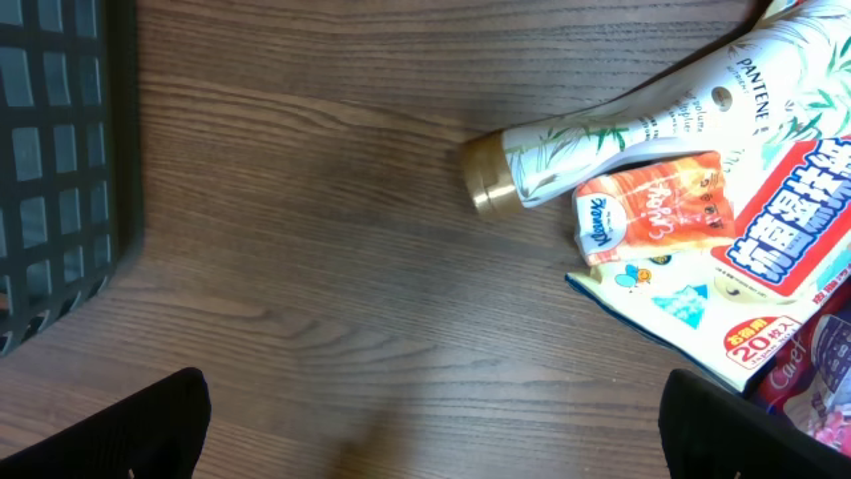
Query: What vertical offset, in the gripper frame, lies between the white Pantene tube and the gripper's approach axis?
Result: Around 0.046 meters up, I think.
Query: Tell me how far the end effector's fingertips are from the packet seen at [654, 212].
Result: I estimate 0.193 meters.
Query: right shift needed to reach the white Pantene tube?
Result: Yes
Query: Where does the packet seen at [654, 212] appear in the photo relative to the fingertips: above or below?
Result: The packet seen at [654, 212] appears above the fingertips in the photo.
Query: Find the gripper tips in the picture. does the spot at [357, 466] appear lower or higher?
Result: The spot at [357, 466] is lower in the picture.
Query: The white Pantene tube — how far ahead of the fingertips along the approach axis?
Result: 0.138 meters.
